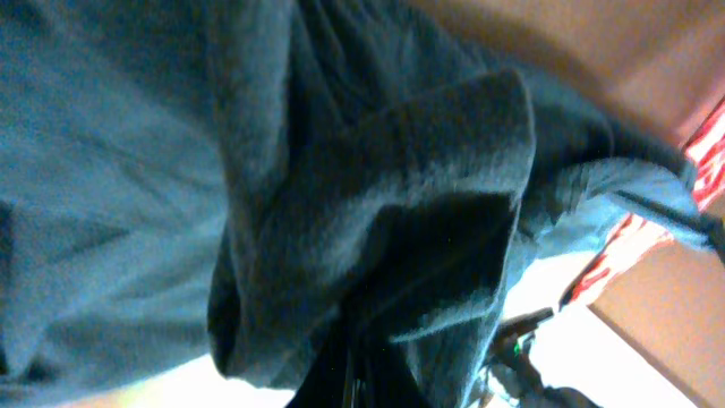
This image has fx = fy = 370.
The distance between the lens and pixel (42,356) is 6.2 inches.
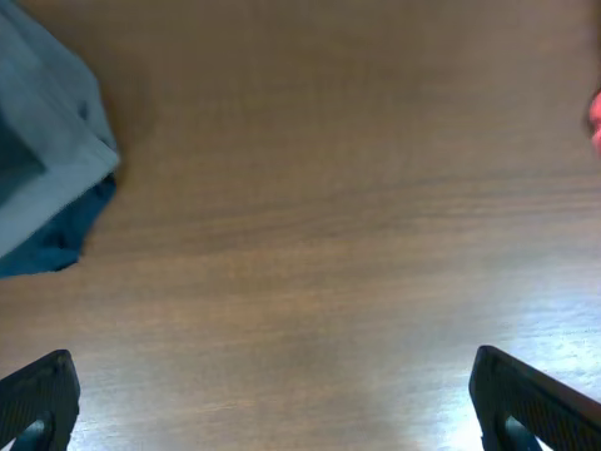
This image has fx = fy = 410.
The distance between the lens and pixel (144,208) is 16.5 inches.
